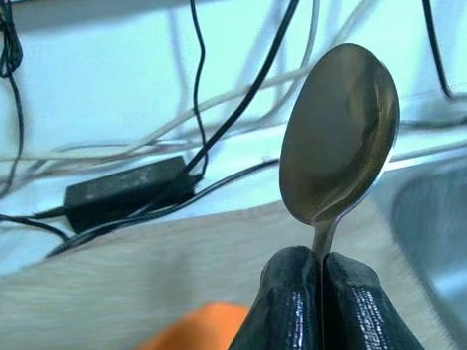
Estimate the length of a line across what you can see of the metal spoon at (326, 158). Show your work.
True span ~ 5.3 cm
Edge pixels: (297, 218), (376, 59)
Span in pixels = sqrt((376 - 297)**2 + (218 - 59)**2) = 178 px
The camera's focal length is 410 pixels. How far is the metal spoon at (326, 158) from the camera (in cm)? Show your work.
Distance from the camera = focal length * true span / span in pixels = 410 * 5.3 / 178 = 12.2 cm
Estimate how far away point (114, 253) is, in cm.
36.7
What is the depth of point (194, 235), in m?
0.38
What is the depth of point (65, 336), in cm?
29.8
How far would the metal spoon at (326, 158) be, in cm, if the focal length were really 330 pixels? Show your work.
Distance from the camera = focal length * true span / span in pixels = 330 * 5.3 / 178 = 9.8 cm
